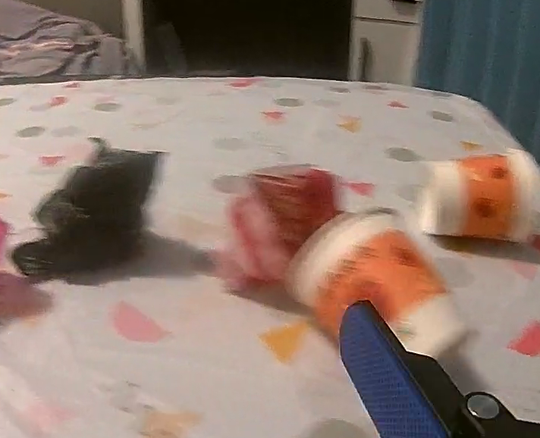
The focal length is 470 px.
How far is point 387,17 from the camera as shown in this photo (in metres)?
1.317

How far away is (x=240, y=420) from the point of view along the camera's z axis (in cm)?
21.0

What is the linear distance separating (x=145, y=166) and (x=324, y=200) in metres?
0.108

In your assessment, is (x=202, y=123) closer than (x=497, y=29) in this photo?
Yes

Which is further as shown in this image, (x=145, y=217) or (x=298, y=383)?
(x=145, y=217)

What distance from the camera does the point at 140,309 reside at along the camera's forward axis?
0.265 m

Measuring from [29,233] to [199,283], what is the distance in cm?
13.8

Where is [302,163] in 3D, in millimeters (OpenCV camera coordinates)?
(31, -51, 434)

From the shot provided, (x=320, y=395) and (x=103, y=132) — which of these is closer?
(x=320, y=395)

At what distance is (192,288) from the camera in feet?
0.933

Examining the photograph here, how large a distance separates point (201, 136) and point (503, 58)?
0.673 metres

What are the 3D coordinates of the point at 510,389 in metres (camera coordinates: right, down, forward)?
(0.141, 0.096, 0.230)

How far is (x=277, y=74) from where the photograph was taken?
1.638 meters

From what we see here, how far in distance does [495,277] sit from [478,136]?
0.869ft

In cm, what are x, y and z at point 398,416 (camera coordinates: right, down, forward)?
(2.7, 3.9, 8.6)

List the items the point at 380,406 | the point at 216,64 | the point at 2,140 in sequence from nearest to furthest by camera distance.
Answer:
the point at 380,406 → the point at 2,140 → the point at 216,64

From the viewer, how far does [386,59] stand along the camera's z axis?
4.565 feet

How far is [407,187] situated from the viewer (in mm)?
408

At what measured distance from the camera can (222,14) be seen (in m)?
1.557

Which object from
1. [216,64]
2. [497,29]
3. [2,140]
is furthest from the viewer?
[216,64]

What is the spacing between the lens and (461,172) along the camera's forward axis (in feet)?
1.046

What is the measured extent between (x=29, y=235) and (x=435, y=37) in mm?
1213

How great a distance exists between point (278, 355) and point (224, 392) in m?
0.038
